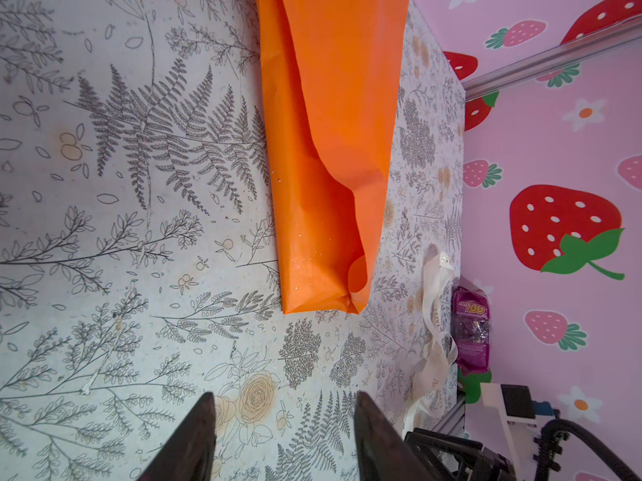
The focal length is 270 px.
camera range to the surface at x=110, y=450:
13.8 centimetres
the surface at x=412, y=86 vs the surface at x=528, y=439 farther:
the surface at x=412, y=86
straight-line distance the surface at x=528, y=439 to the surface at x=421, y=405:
20.2 centimetres
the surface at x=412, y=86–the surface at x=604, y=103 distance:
41.9 centimetres
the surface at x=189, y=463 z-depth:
6.2 centimetres
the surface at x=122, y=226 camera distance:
14.7 centimetres
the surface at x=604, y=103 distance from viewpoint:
61.0 centimetres
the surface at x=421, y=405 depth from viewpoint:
48.0 centimetres
